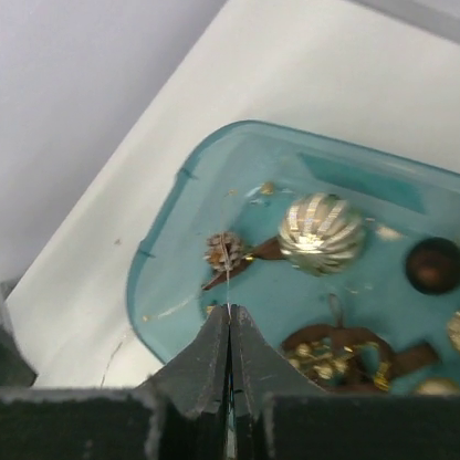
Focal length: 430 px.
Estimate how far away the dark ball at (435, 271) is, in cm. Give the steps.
Physical size ≈ 4.4 cm
Edge pixels: (435, 238), (435, 294)
Size in pixels = 294 - 238 = 56 px
Distance = focal length · physical size / size in pixels = 430 · 4.4 / 56 = 33.8 cm
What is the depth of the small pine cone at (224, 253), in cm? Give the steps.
Physical size ≈ 4.1 cm
Edge pixels: (224, 232), (224, 270)
Size in pixels = 270 - 232 = 38 px
Distance = focal length · physical size / size in pixels = 430 · 4.1 / 38 = 46.4 cm
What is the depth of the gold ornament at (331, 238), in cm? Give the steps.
Physical size ≈ 7.2 cm
Edge pixels: (284, 215), (359, 252)
Size in pixels = √((359 - 284)² + (252 - 215)²) = 84 px
Distance = focal length · physical size / size in pixels = 430 · 7.2 / 84 = 36.9 cm
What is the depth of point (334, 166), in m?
0.387
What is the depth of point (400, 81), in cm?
44.0
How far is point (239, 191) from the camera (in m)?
0.505
